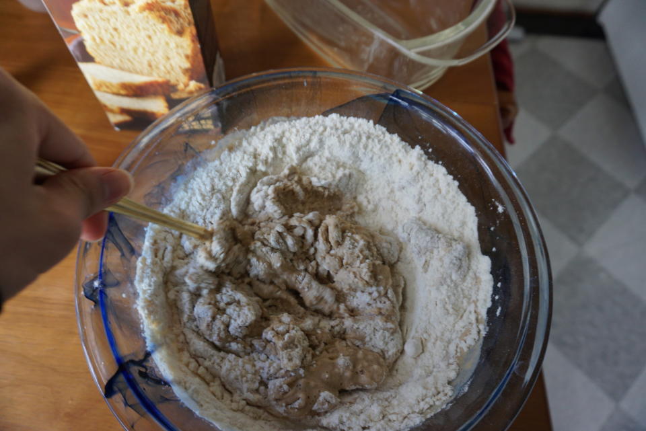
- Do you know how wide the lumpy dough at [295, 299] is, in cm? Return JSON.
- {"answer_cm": 13.2}
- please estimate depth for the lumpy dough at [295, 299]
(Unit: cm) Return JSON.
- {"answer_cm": 33.0}
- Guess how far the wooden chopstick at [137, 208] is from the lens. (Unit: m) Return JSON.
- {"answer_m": 0.287}
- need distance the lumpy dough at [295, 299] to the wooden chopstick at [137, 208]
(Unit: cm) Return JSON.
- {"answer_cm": 10.7}
